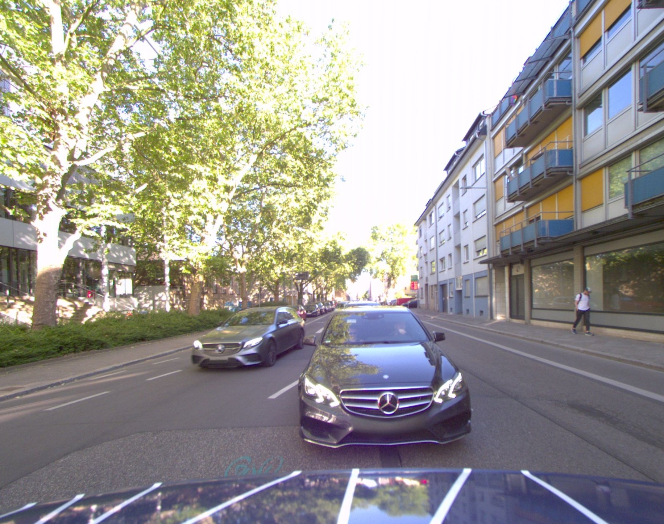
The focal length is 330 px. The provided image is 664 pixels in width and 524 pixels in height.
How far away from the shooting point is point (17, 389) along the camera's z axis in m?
7.33

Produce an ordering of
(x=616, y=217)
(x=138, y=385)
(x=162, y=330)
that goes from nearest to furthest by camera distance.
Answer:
1. (x=138, y=385)
2. (x=616, y=217)
3. (x=162, y=330)

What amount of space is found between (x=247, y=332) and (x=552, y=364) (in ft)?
25.6

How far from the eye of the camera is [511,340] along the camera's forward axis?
1244cm

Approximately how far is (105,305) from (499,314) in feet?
87.4

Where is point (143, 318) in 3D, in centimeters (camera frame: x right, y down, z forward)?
(-878, 274, 1609)

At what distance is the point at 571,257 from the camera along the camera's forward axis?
42.4 feet

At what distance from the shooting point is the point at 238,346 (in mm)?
7576

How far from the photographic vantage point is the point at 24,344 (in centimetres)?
950

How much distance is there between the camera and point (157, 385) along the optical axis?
727 cm

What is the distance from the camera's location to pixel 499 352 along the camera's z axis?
961 centimetres

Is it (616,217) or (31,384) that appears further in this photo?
(616,217)

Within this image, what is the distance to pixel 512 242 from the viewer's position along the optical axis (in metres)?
15.1

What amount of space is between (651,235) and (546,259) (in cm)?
559

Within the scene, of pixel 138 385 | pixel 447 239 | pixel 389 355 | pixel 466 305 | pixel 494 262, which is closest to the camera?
pixel 389 355

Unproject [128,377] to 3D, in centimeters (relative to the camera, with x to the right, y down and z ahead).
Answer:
(-516, 298, 856)

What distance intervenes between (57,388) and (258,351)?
4.40 metres

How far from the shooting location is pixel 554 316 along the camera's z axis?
45.7 feet

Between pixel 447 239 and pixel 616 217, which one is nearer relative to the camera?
pixel 616 217

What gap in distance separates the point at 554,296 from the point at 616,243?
19.7ft

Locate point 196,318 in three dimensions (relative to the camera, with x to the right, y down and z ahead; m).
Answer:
(-7.43, 3.25, 18.79)

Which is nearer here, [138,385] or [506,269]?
[138,385]

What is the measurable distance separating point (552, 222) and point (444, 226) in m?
18.9
